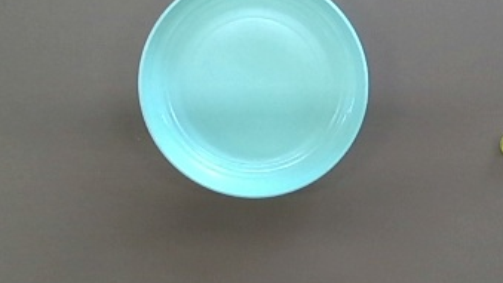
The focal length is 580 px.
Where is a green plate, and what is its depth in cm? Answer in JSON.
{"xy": [254, 73], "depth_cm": 50.9}
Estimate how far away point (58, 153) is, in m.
0.528
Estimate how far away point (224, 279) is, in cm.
56.0
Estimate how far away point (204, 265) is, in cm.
55.6
